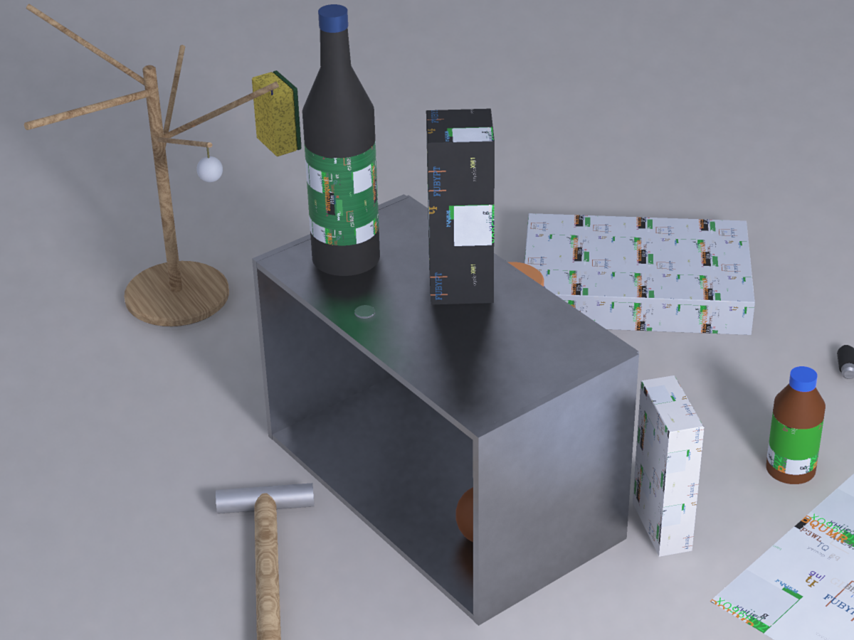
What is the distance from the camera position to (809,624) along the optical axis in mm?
1851

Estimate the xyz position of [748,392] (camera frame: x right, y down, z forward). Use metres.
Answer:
(0.396, 0.089, 2.169)

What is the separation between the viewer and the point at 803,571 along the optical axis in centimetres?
191.5

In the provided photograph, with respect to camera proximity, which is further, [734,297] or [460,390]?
[734,297]

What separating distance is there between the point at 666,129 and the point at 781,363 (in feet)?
1.95

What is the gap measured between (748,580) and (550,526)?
0.23 meters

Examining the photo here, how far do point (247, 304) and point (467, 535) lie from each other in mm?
565

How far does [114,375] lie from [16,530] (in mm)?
293

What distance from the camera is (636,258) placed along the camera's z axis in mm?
2317

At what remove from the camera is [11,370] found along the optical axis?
7.316ft

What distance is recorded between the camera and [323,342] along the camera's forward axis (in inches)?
82.18

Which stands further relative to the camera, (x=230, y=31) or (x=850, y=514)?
(x=230, y=31)

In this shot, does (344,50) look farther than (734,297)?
No

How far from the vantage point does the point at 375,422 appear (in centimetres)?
212.2

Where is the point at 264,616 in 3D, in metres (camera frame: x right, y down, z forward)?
(-0.170, 0.310, 1.840)

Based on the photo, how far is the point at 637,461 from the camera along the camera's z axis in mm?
1965

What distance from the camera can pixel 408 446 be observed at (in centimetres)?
208.4
